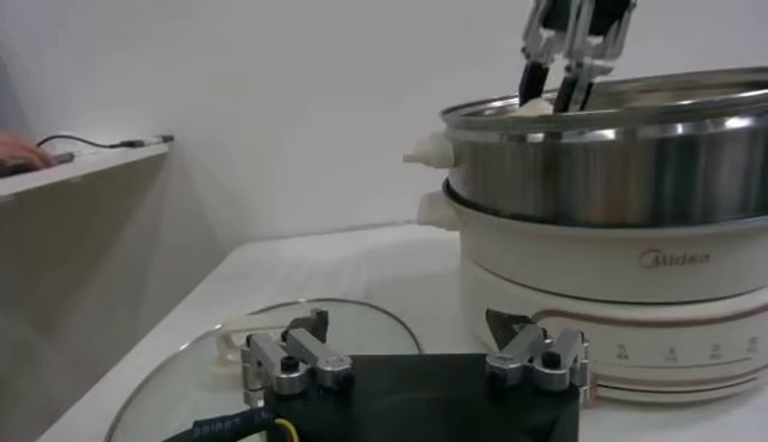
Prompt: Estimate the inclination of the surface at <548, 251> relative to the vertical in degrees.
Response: 6

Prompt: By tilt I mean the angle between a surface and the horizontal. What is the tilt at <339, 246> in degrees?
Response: 0

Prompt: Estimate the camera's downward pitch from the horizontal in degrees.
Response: 18

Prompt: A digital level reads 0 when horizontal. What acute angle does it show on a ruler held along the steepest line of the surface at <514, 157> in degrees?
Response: 89

